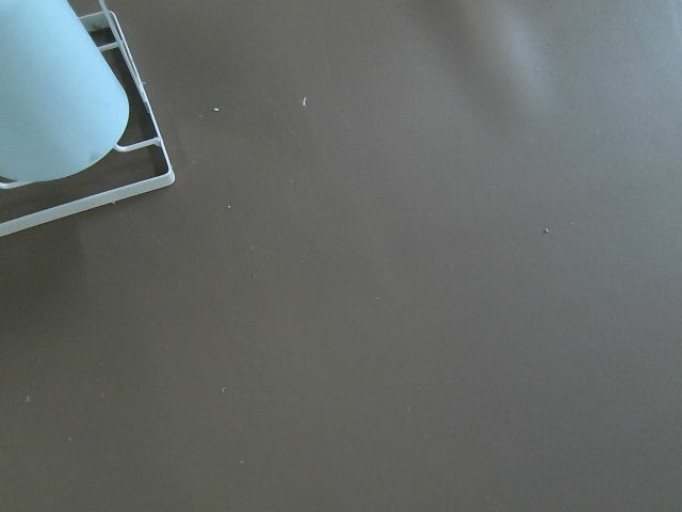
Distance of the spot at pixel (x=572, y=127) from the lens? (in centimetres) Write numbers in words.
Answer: thirty-nine centimetres
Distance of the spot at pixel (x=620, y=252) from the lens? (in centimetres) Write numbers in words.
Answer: thirty-six centimetres
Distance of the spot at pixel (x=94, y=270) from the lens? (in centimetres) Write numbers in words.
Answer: thirty-one centimetres
